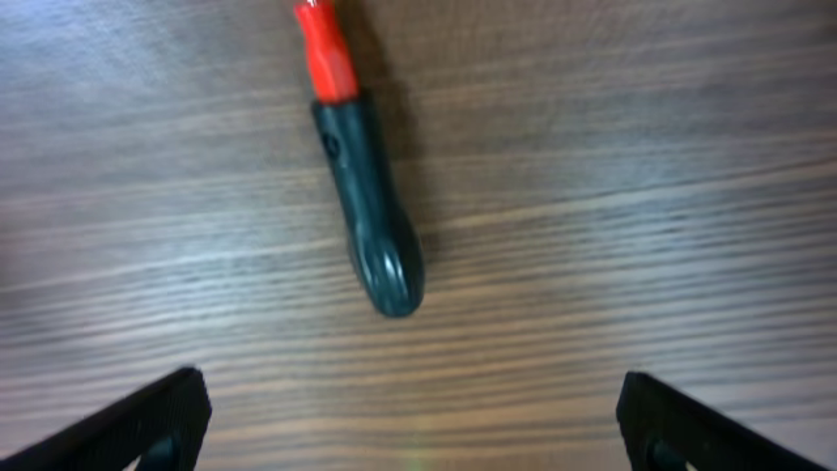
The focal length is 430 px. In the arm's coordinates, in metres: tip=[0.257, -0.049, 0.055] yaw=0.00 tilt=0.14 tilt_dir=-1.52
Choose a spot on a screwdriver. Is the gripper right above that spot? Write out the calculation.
Screwdriver: at (385, 246)
Spot straight below the gripper: (414, 270)
Gap right in the picture ≈ -0.008 m
Gap up in the picture ≈ 0.009 m
Picture right, in the arm's axes = (cos(yaw), sin(yaw)) = (cos(0.00), sin(0.00)) = (1.000, 0.000)
Picture up, in the arm's axes = (-sin(yaw), cos(yaw)) = (0.000, 1.000)
Move = gap right * picture right + gap up * picture up = -0.008 * (1.000, 0.000) + 0.009 * (0.000, 1.000) = (-0.008, 0.009) m
New position = tip + move = (0.257, -0.049) + (-0.008, 0.009) = (0.249, -0.040) m
Length of the move = sqrt((-0.008)^2 + 0.009^2) = 0.012 m
Lined up (within 0.02 m)? 0.012 < 0.02, so yes
